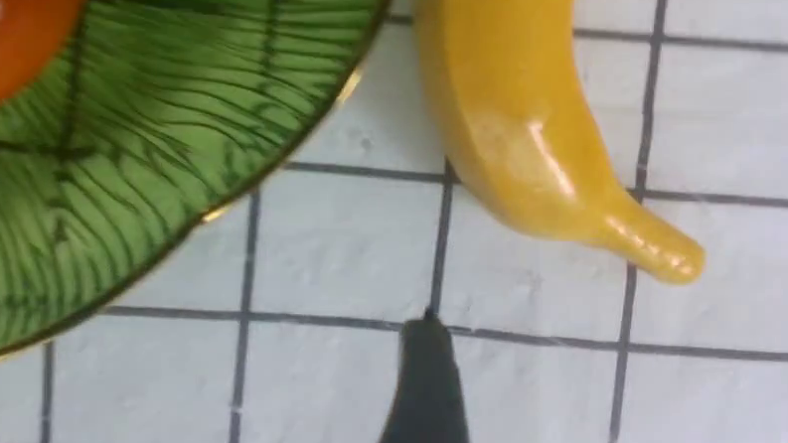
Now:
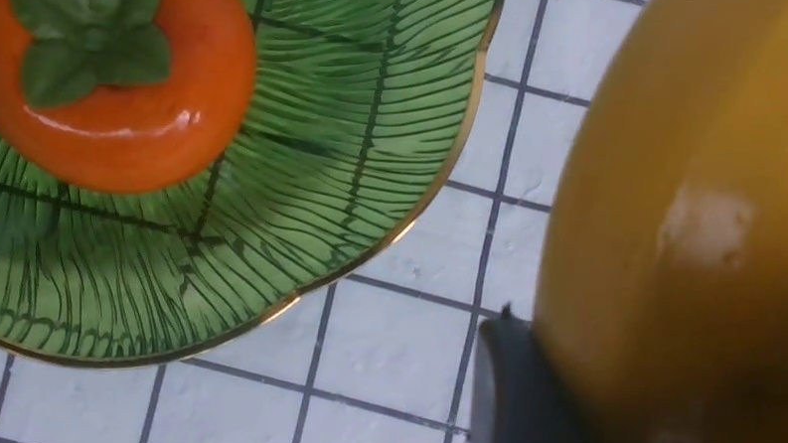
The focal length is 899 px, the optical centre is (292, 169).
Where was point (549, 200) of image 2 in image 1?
hidden
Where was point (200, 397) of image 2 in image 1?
[107, 351]
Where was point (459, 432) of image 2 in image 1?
[441, 337]
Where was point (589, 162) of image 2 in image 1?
moved
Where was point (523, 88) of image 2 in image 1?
out of view
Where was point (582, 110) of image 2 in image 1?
out of view
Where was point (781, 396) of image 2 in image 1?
on the gripper
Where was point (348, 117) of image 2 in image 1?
out of view
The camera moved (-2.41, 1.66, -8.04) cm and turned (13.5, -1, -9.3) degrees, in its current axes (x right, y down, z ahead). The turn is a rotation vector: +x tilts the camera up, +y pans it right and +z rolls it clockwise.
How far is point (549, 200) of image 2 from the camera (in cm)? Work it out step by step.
Same point in image 1: hidden, so can't triangulate
Depth by eye ≈ 31.1 cm
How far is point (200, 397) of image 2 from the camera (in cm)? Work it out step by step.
Same point in image 1: (107, 351)
Lens distortion: small
With the camera's turn undone = (107, 351) rotated by (-13.5, 1, 9.3) degrees = (63, 550)
Shift in y = 550 - 397 = 153 px
Pixels from centre = 550 - 169 = 381 px
Depth = (focal length * move down - pixels from centre * move ahead) / shift = (899 * 1.66 - 381 * (-8.04)) / 153 = (1492.34 - (-3063.24)) / 153 = 4555.58 / 153 = 29.8 cm
